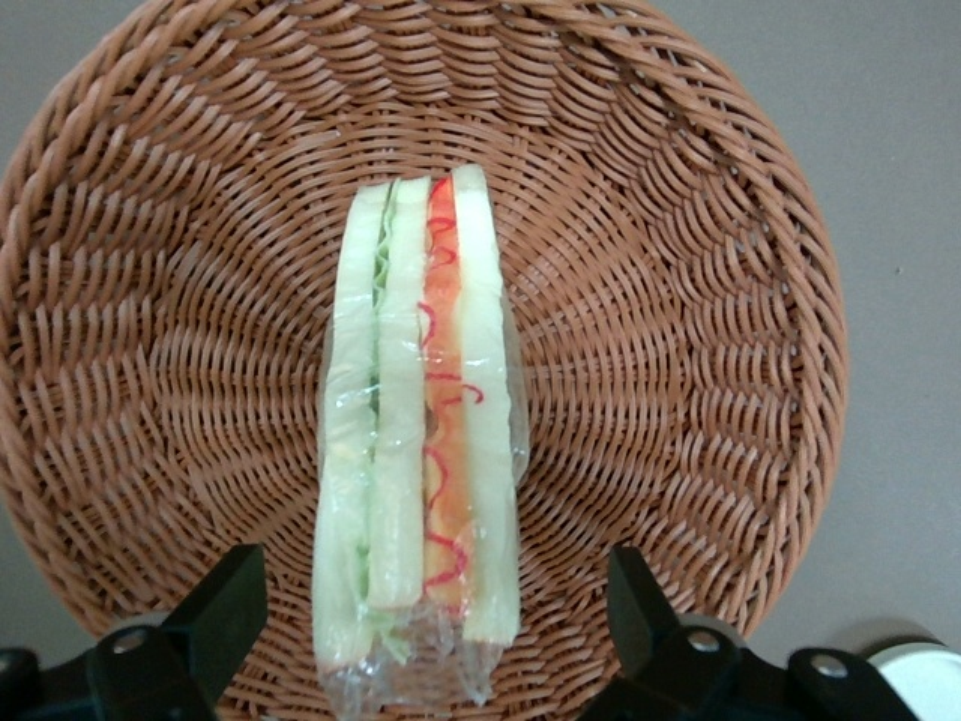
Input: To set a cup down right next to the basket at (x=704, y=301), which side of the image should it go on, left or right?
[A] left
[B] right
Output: B
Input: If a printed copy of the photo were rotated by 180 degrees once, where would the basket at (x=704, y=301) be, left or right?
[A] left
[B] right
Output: A
